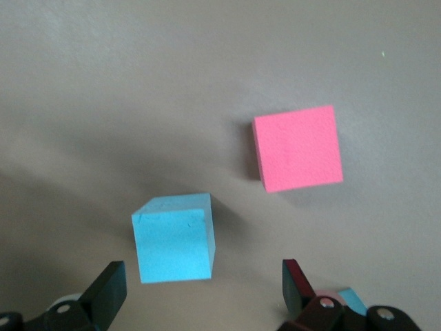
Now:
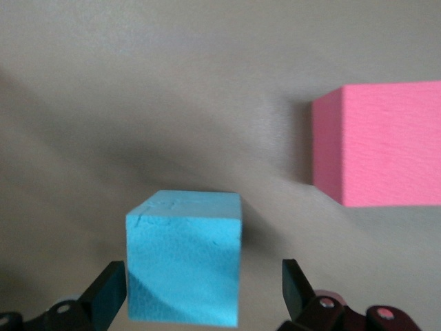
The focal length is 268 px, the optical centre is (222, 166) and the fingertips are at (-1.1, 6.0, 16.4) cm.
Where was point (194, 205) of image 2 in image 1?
[176, 204]
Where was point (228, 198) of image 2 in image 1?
[200, 197]
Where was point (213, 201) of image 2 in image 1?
[190, 199]
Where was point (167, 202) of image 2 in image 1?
[158, 204]
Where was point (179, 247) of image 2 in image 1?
[168, 231]
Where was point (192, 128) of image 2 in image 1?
[172, 149]
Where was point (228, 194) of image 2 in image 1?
[201, 194]
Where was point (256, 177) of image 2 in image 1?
[220, 179]
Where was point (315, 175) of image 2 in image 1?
[259, 173]
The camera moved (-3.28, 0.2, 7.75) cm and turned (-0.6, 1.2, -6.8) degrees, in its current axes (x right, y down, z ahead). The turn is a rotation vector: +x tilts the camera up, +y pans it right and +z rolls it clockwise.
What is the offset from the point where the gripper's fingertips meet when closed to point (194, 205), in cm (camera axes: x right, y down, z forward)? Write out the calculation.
Match in image 1: (176, 204)
Lens distortion: small
Without the rotation = (176, 204) rotated by (0.6, -1.2, 6.8) degrees = (166, 195)
Parallax in x = 166 - 194 = -28 px
Pixels from centre = 166 - 222 = -56 px
Depth = (focal length * move right - pixels from centre * move ahead) / parallax = (268 * (-3.28) - (-56) * 7.75) / (-28) = (-879.04 - (-434)) / (-28) = -445.04 / (-28) = 15.9 cm
Right of the camera = (x - centre x) * depth / focal length = (194 - 222) * 15.9 / 268 = -1.7 cm
Down from the camera = (y - centre y) * depth / focal length = (205 - 166) * 15.9 / 268 = 2.3 cm
Offset = (right, down, depth) - fingertips = (-1.7, 2.3, 15.9) - (-1.1, 6.0, 16.4) = (-0.6, -3.7, -0.5) cm
Would the fingertips close on that exact spot? no
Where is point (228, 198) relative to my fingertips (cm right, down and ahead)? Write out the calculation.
Match in image 1: (200, 197)
Lens distortion: small
Without the rotation = (200, 197) rotated by (0.6, -1.2, 6.8) degrees = (191, 191)
Parallax in x = 191 - 228 = -37 px
Pixels from centre = 191 - 222 = -31 px
Depth = (focal length * move right - pixels from centre * move ahead) / parallax = (268 * (-3.28) - (-31) * 7.75) / (-37) = (-879.04 - (-240.25)) / (-37) = -638.79 / (-37) = 17.3 cm
Right of the camera = (x - centre x) * depth / focal length = (228 - 222) * 17.3 / 268 = 0.4 cm
Down from the camera = (y - centre y) * depth / focal length = (198 - 166) * 17.3 / 268 = 2.1 cm
Offset = (right, down, depth) - fingertips = (0.4, 2.1, 17.3) - (-1.1, 6.0, 16.4) = (1.5, -3.9, 0.9) cm
Would the fingertips close on that exact spot? no
